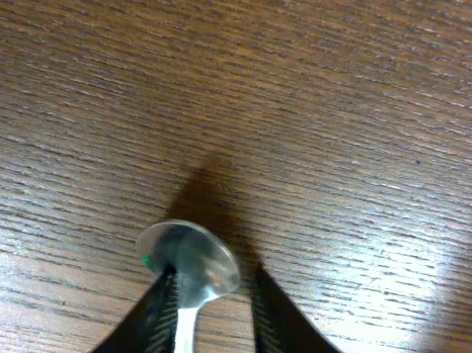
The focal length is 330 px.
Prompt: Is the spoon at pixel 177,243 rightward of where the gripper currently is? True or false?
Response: False

